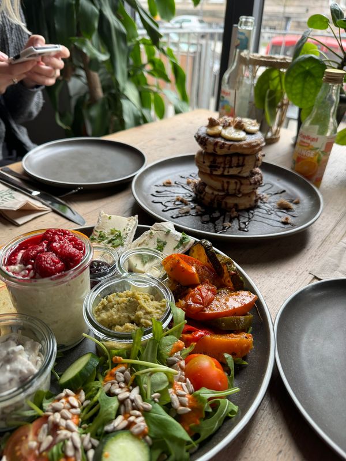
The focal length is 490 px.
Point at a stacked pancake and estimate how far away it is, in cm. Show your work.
Position in the image: (229, 163)
Opposite edges: (226, 209), (231, 118)
Size in pixels = sqrt((231 - 226)**2 + (209 - 118)**2) = 91 px
True size ~ 12.1 cm
Depth = focal length * true size / size in pixels = 490 * 12.1 / 91 = 65.2 cm
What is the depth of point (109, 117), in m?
1.187
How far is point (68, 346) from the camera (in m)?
0.453
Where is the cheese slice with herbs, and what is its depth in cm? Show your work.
Position in the image: (164, 239)
Opposite edges: (136, 238), (194, 242)
Size in pixels = sqrt((194 - 136)**2 + (242 - 238)**2) = 58 px
True size ~ 6.4 cm
Depth = focal length * true size / size in pixels = 490 * 6.4 / 58 = 54.1 cm
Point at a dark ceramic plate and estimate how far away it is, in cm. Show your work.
Position in the image: (215, 218)
Opposite edges: (132, 192), (320, 211)
Size in pixels = sqrt((320 - 132)**2 + (211 - 192)**2) = 189 px
True size ~ 26.1 cm
Depth = focal length * true size / size in pixels = 490 * 26.1 / 189 = 67.7 cm
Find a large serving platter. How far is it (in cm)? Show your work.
Position in the image: (244, 376)
Opposite edges: (78, 229), (263, 393)
Size in pixels = sqrt((263 - 78)**2 + (393 - 229)**2) = 247 px
True size ~ 21.6 cm
Depth = focal length * true size / size in pixels = 490 * 21.6 / 247 = 42.9 cm
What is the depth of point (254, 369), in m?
0.435
